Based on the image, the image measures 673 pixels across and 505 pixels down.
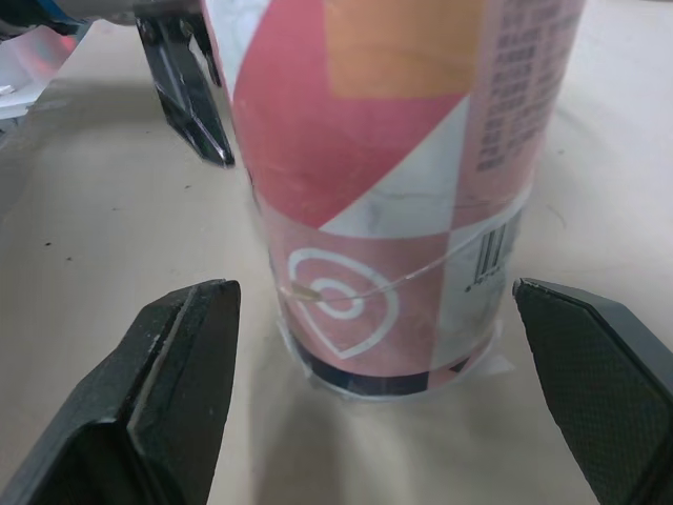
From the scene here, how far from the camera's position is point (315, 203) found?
6.9cm

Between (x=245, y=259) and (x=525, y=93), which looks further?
(x=245, y=259)

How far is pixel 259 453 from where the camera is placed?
0.10 meters

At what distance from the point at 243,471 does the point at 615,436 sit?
74mm

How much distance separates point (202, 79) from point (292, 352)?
0.348 feet

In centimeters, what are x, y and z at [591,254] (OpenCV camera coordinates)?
(8.5, 0.0, 13.6)

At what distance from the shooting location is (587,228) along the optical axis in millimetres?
146

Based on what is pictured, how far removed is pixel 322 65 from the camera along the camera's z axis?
55 millimetres

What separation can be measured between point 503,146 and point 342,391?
0.234ft

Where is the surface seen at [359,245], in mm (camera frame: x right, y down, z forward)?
(4, -1, 72)

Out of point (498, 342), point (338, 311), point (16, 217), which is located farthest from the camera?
point (16, 217)

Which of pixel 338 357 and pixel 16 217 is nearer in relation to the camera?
pixel 338 357

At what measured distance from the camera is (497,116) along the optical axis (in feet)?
0.20

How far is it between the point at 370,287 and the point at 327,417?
41 mm

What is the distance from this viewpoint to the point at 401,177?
63 mm

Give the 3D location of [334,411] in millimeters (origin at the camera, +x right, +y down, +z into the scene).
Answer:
(-1, 39, 102)

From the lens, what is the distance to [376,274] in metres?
0.08

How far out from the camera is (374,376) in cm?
9.9

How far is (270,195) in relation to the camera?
0.07m

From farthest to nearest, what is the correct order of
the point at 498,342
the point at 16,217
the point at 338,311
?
the point at 16,217 > the point at 498,342 > the point at 338,311

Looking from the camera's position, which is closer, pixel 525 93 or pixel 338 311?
pixel 525 93

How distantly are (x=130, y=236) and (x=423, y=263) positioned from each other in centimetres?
12.4

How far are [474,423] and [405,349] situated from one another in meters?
0.03
